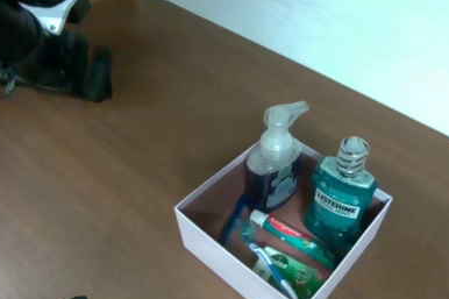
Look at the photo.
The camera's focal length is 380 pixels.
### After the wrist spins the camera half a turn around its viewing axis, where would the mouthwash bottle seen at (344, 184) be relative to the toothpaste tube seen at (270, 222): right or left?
left

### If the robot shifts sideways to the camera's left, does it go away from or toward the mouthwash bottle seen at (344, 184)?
away from

